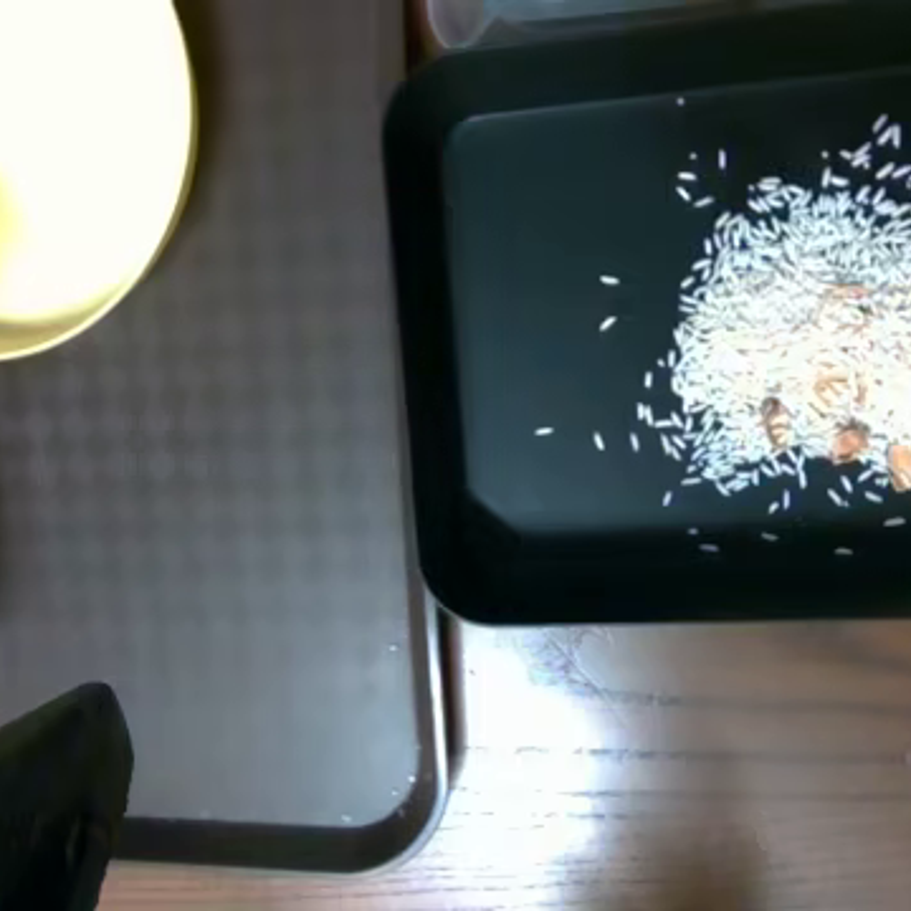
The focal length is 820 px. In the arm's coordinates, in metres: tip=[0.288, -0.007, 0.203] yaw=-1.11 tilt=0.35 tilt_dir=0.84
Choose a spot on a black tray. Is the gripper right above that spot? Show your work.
Black tray: at (542, 135)
Going straight down, the gripper lands at: (597, 485)
Offset right in the picture ≈ -0.020 m
Offset up in the picture ≈ 0.126 m
Picture right, in the arm's axes = (cos(yaw), sin(yaw)) = (cos(-1.11), sin(-1.11)) = (0.445, -0.896)
Picture up, in the arm's axes = (-sin(yaw), cos(yaw)) = (0.896, 0.445)
Move = offset right × picture right + offset up × picture up = -0.020 × (0.445, -0.896) + 0.126 × (0.896, 0.445) = (0.104, 0.074) m
New position = tip + move = (0.288, -0.007) + (0.104, 0.074) = (0.392, 0.067) m
Distance to move = √(0.104² + 0.074²) = 0.128 m
Lined up (within 0.02 m)? 0.128 ≥ 0.02, so no
